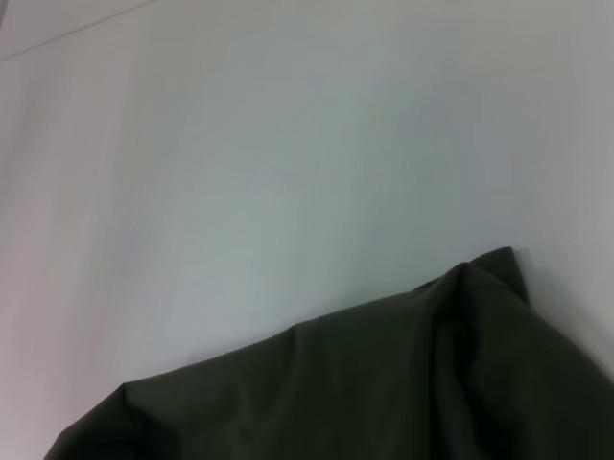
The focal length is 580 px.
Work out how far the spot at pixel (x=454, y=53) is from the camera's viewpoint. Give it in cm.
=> About 30.3cm.
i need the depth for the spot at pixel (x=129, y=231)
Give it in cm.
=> It's about 44.1cm away.
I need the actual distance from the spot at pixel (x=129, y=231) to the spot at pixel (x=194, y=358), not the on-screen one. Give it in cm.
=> About 13.4cm apart.
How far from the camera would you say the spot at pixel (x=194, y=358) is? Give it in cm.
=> About 35.5cm.
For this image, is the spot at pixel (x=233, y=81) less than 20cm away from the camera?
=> Nope.
